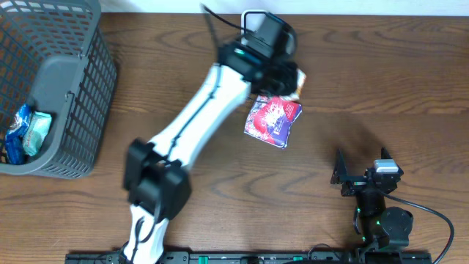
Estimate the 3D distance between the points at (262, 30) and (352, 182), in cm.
36.2
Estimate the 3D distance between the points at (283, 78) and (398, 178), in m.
0.330
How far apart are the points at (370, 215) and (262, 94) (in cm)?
33.3
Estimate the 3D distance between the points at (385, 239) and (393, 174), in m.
0.168
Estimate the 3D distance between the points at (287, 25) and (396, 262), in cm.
48.6
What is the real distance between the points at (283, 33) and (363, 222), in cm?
41.1
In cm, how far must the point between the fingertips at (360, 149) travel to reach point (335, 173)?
7.9
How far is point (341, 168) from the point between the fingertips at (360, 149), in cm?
8.4
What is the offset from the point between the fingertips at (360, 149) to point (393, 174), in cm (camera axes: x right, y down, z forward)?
5.2, 4.9, -4.9
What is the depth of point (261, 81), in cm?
58.1
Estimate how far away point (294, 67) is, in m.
0.670
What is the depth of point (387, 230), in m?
0.589
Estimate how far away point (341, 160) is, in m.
0.732
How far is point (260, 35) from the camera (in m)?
0.577
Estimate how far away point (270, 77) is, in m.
0.641
